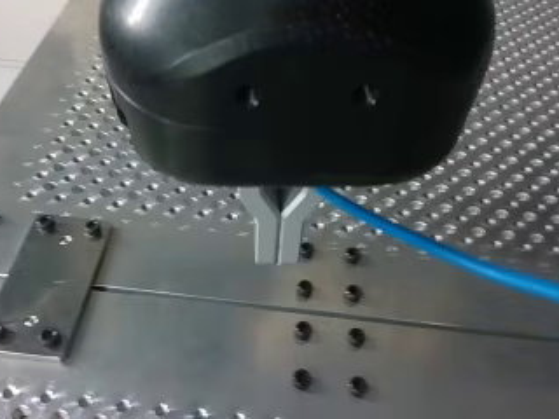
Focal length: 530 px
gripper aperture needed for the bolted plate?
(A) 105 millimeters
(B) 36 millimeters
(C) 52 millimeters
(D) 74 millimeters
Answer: (C)
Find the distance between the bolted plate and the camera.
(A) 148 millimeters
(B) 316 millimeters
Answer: (B)
